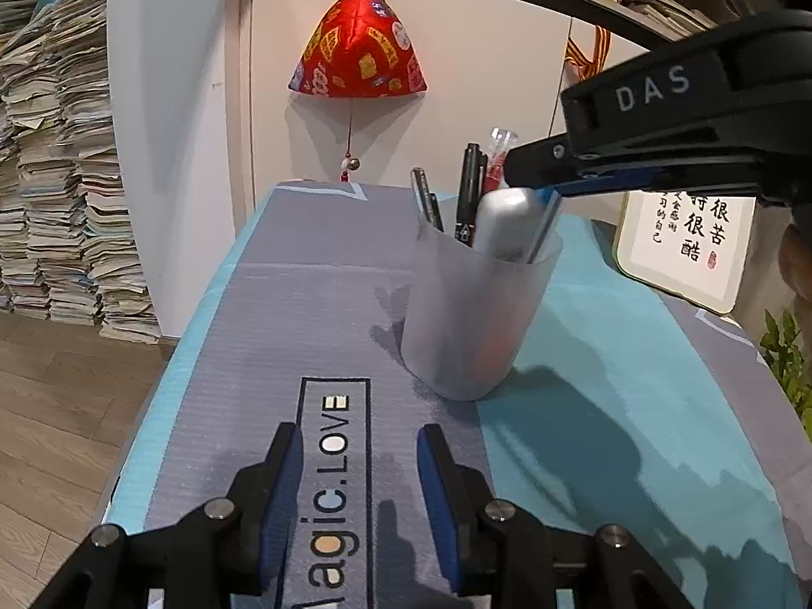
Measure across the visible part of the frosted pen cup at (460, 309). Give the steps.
Physical size ≈ 6.8 cm
Endpoints: (408, 301), (532, 320)
Size in the image = sqrt((532 - 408)^2 + (320 - 301)^2) = 125 px
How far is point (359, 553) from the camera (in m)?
0.15
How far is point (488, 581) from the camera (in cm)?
6.4
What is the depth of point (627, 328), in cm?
29.0
